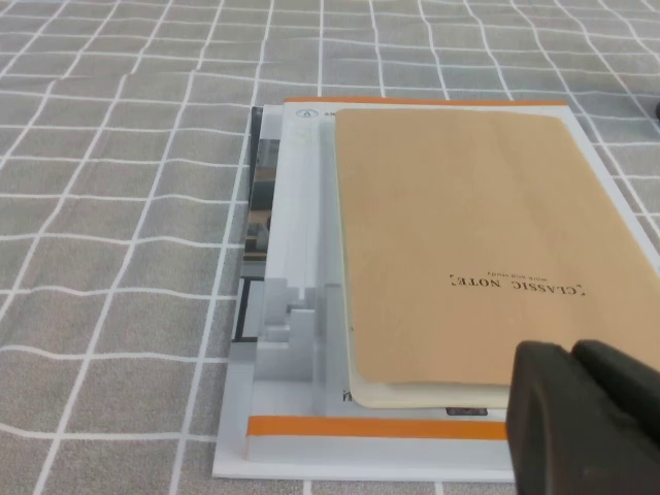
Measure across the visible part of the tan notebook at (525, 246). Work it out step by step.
Real span ≈ 14.1 cm
Edges: (344, 246), (637, 246)
Span in the image = 637 - 344 = 293 px
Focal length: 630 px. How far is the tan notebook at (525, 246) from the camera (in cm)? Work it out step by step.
Distance = focal length · real span / span in the image = 630 · 14.1 / 293 = 30.3 cm
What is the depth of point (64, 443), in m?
0.249
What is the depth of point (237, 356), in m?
0.276
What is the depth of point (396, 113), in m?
0.396
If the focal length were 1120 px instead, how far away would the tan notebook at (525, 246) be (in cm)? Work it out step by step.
Distance = focal length · real span / span in the image = 1120 · 14.1 / 293 = 53.9 cm
